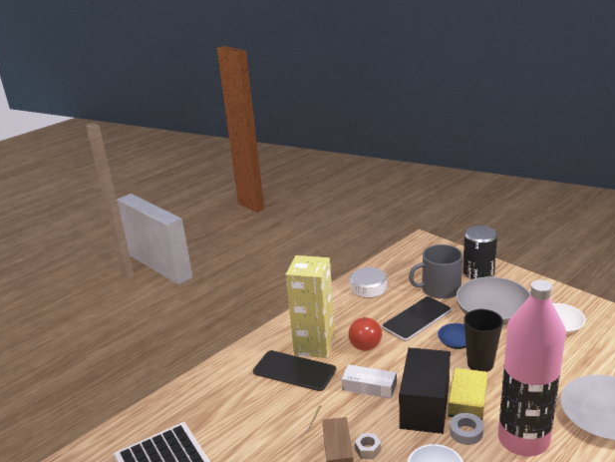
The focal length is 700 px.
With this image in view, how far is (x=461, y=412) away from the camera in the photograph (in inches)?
48.22

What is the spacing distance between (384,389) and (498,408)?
20.9 cm

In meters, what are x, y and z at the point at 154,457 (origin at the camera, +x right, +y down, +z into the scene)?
(-0.257, 0.381, 1.189)

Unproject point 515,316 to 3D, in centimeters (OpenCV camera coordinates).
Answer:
(32.1, 13.2, 106.6)

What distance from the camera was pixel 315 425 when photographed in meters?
1.247

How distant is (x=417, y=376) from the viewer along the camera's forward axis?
47.88 inches

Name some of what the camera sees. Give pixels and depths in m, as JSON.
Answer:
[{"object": "box", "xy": [369, 381], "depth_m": 1.293}, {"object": "phone", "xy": [416, 318], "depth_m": 1.488}, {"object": "can", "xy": [368, 282], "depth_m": 1.575}, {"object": "block", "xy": [338, 446], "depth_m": 1.152}]

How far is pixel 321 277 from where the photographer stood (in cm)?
131.6

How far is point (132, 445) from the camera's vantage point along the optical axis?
1.222 metres

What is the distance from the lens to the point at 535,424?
3.639 ft

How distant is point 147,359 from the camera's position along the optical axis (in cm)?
285.3

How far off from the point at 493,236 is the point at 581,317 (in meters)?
0.262

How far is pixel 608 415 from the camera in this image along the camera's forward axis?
3.950 ft
